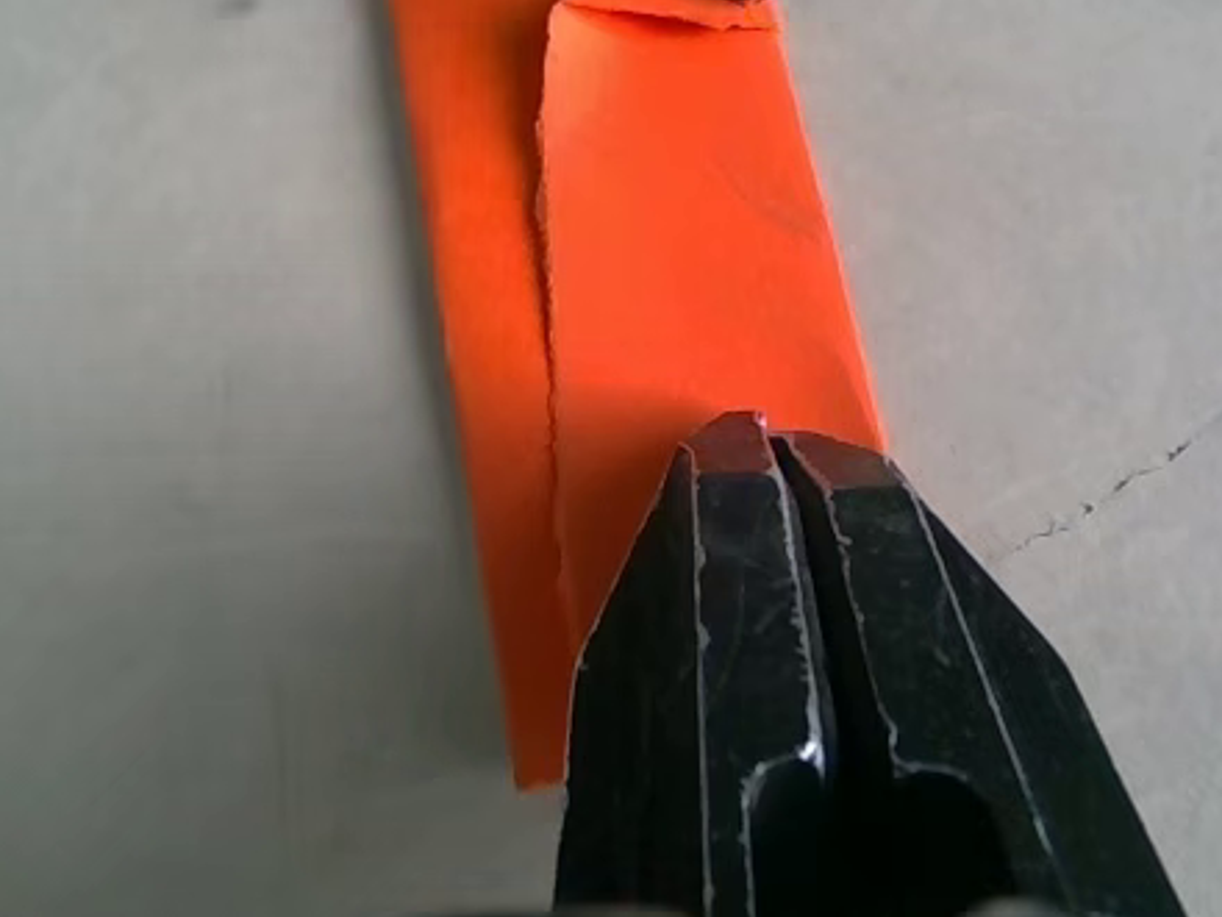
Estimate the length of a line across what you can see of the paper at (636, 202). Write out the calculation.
True size ~ 4.1 cm
Edges: (431, 237), (812, 173)
Size in the image = sqrt((812 - 431)**2 + (237 - 173)**2) = 386 px
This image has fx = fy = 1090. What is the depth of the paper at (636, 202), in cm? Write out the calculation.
Depth = focal length * true size / size in the image = 1090 * 4.1 / 386 = 11.6 cm
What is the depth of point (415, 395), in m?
0.104
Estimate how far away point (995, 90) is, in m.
0.124
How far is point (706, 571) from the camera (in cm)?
7.0
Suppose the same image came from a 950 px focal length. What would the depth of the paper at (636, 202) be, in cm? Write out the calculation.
Depth = focal length * true size / size in the image = 950 * 4.1 / 386 = 10.1 cm
